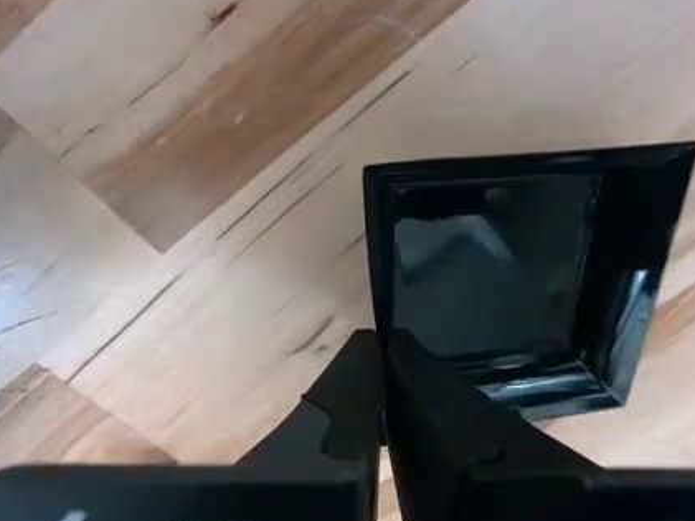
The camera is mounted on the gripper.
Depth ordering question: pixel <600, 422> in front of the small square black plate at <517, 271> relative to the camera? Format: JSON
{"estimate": false}
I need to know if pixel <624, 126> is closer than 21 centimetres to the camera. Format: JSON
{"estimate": true}
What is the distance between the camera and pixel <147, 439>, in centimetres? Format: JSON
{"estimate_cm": 12.8}
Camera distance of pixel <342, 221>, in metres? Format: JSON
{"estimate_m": 0.109}
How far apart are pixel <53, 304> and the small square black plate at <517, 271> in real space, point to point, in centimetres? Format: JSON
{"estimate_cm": 9.9}
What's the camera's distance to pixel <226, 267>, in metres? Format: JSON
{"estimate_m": 0.110}
